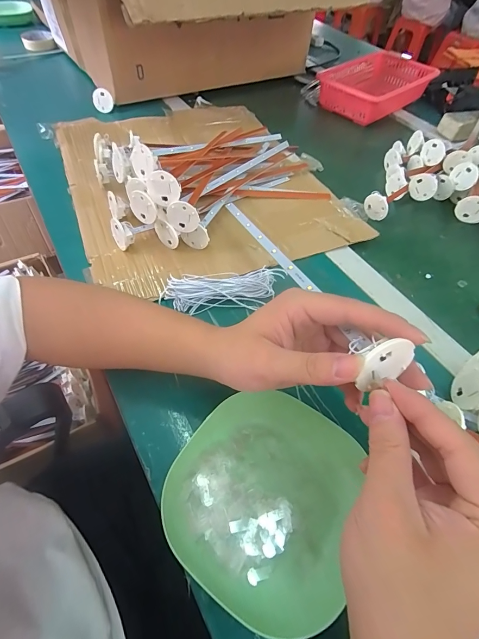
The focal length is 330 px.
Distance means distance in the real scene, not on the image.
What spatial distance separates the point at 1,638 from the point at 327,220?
1.776ft

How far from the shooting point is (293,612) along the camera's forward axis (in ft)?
0.700

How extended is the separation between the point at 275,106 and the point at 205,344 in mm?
784

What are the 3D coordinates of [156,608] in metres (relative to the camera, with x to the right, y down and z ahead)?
(-0.119, 0.414, 0.473)

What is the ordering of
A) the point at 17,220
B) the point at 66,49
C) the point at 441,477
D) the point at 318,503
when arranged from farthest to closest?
the point at 17,220
the point at 66,49
the point at 318,503
the point at 441,477

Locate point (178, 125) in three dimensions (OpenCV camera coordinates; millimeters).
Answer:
(-116, -373, 634)

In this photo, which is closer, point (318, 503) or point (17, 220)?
point (318, 503)

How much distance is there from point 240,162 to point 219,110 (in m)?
0.250

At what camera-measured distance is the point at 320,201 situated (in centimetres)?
50.7

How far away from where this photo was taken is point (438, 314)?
0.396 meters

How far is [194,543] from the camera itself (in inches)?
9.37

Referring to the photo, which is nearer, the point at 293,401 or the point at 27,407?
the point at 293,401

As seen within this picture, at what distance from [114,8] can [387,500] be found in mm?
757

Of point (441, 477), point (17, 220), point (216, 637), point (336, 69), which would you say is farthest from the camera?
point (17, 220)

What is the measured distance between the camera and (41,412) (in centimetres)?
45.6

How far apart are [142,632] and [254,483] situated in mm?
385

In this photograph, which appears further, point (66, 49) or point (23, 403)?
point (66, 49)

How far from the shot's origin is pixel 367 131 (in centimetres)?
72.4

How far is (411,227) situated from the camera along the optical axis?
0.513m

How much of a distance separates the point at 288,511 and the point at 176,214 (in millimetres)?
321

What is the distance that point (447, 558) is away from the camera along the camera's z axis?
0.132 metres

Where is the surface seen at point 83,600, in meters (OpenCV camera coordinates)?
(-0.148, 0.267, 0.315)

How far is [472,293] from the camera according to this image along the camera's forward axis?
42.7cm
